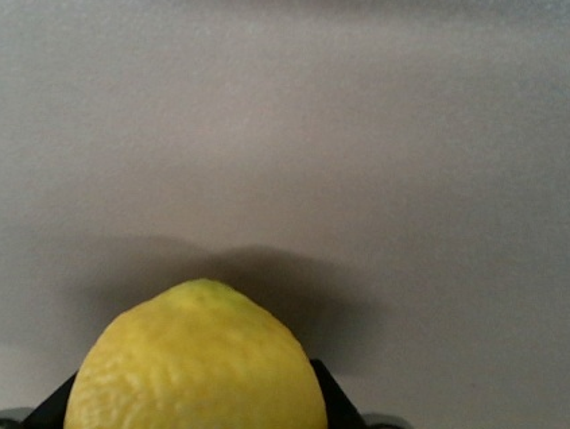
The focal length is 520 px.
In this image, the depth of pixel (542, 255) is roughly 139 millimetres.
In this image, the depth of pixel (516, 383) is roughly 163 millimetres.
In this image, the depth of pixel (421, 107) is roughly 120 millimetres.
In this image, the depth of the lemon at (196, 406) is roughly 97 millimetres.
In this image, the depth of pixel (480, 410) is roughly 169 millimetres.
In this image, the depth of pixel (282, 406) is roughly 105 millimetres.
